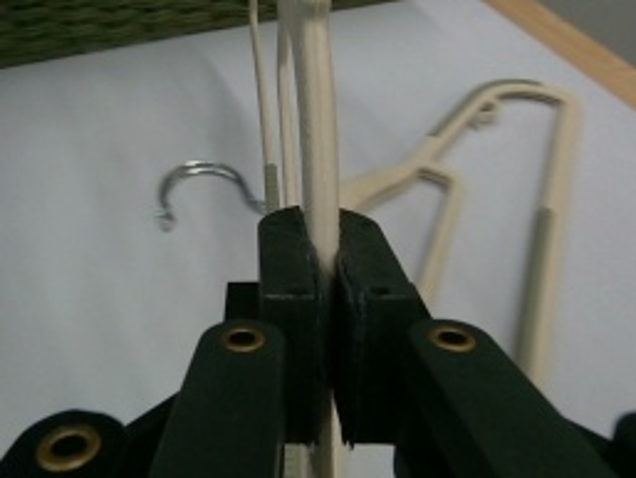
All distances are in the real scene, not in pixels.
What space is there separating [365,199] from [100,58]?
20.9cm

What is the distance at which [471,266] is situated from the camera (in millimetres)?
293

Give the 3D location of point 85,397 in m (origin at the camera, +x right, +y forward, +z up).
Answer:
(-0.095, 0.212, -0.064)

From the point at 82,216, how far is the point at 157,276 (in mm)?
55

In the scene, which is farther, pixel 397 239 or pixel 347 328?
pixel 397 239

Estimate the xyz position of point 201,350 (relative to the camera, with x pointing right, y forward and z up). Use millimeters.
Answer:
(-15, 69, -14)

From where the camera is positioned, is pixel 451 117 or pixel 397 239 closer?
pixel 397 239

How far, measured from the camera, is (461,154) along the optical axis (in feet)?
1.149

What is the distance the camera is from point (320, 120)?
92 mm

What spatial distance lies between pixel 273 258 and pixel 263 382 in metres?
0.029

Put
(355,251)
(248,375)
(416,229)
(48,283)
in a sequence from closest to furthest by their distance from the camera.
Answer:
(248,375)
(355,251)
(48,283)
(416,229)

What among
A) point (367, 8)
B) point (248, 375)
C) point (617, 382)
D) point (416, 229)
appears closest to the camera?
point (248, 375)

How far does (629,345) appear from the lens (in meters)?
0.278

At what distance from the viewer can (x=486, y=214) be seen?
1.049ft

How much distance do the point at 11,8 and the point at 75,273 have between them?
0.602 feet

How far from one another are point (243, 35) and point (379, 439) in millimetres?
369

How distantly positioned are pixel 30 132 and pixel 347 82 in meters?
0.211

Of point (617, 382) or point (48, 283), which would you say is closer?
point (48, 283)

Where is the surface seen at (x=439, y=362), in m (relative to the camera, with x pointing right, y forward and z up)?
(0.015, 0.069, -0.015)

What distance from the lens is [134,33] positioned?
0.360 meters

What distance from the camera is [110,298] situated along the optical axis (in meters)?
0.242

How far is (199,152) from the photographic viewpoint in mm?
311

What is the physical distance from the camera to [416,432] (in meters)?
0.075
